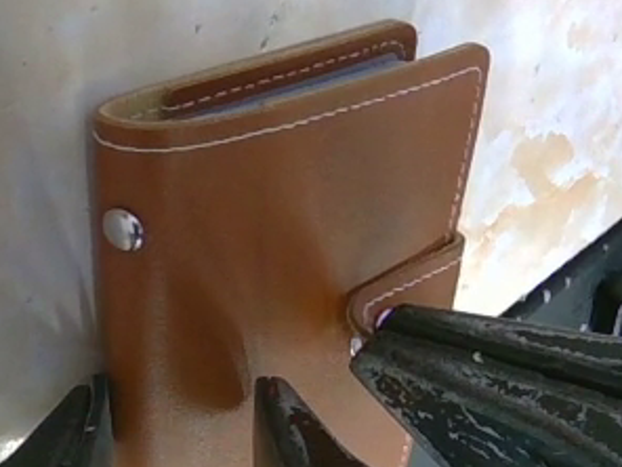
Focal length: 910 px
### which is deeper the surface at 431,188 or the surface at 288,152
the surface at 431,188

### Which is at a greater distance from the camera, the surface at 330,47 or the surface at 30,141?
the surface at 330,47

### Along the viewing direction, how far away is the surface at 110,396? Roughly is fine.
approximately 14 centimeters

